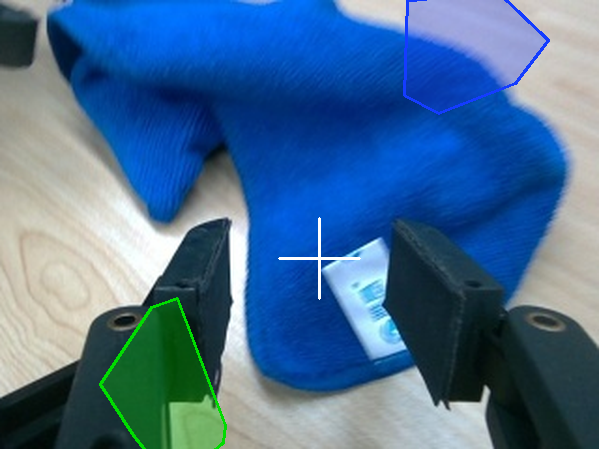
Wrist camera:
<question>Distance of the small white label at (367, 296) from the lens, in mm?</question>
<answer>It's about 129 mm away.</answer>
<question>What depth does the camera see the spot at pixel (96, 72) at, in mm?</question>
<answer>The spot at pixel (96, 72) sits about 167 mm away.</answer>
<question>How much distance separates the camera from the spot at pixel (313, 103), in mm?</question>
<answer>Looks like 147 mm.</answer>
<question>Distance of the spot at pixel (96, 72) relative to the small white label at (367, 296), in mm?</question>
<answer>Roughly 144 mm in a straight line.</answer>
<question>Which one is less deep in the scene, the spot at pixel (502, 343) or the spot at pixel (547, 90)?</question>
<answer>The spot at pixel (502, 343) is closest.</answer>
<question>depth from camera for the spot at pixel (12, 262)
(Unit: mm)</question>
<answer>The depth is 148 mm.</answer>
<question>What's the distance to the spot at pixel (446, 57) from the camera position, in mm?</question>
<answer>About 141 mm from the camera.</answer>
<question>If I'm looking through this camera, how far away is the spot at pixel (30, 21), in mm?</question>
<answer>Approximately 142 mm.</answer>
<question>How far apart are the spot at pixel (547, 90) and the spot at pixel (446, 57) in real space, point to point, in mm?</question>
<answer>Around 96 mm, point to point.</answer>
